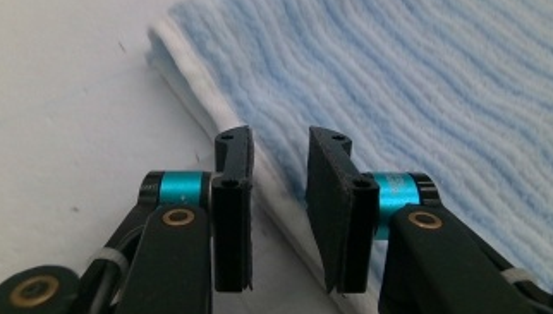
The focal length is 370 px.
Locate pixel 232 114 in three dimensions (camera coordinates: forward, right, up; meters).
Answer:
(0.110, -0.013, 0.013)

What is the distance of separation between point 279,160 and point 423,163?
0.142ft

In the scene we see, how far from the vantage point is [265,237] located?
0.321 feet

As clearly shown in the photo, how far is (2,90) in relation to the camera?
0.12 m

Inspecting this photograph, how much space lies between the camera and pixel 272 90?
4.88 inches

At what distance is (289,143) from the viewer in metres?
0.11

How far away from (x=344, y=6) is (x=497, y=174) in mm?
86

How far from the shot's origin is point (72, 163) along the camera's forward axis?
11.1 centimetres

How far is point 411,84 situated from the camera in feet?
0.46

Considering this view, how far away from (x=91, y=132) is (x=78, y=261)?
42 millimetres

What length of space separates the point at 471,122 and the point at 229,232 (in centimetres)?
11.0

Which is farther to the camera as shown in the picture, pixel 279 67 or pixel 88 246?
pixel 279 67

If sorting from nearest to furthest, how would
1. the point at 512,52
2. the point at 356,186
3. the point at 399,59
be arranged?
1. the point at 356,186
2. the point at 399,59
3. the point at 512,52

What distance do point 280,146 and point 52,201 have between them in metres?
0.07

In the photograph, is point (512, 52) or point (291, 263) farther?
point (512, 52)

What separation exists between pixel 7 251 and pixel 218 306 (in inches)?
2.31

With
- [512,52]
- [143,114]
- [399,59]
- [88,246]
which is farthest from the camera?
[512,52]

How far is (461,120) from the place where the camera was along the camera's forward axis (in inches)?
5.60

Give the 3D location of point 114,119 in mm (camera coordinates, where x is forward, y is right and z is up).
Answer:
(121, -55, 13)

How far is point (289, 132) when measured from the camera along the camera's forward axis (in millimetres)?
111

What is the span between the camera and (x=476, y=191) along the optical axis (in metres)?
0.11

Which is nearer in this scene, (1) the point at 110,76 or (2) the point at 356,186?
(2) the point at 356,186

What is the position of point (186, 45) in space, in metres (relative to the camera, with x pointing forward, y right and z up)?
(0.117, -0.029, 0.036)
